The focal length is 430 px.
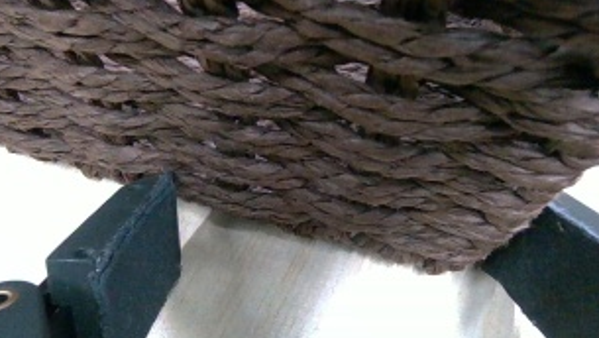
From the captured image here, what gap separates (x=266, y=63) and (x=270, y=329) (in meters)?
0.060

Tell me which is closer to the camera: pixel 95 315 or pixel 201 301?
pixel 95 315

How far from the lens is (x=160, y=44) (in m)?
0.072

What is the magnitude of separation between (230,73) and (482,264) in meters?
0.073

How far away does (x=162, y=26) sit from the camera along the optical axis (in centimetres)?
6.7

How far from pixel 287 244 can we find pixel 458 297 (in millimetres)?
42

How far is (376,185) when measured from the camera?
8.2 cm

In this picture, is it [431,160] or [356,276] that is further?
[356,276]

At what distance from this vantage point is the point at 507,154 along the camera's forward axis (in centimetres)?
6.0

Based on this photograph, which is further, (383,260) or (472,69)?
(383,260)

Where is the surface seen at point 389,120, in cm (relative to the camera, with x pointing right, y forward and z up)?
(1.4, 6.8, 0.8)

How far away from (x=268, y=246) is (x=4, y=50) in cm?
7.1

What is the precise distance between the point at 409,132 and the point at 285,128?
2.3cm

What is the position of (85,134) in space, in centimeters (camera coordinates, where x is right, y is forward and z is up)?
(-4.9, 9.8, 0.8)

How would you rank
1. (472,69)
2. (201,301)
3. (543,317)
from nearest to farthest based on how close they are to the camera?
(472,69)
(543,317)
(201,301)

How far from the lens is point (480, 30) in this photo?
4.8 cm

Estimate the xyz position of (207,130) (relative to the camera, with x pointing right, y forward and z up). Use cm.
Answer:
(-1.8, 8.4, 0.8)

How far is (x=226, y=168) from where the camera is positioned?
90 mm

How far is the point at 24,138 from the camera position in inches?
4.28

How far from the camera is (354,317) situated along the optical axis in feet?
0.321

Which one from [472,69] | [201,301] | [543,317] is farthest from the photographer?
[201,301]

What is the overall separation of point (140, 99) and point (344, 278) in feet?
0.200

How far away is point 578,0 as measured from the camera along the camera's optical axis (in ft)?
0.132
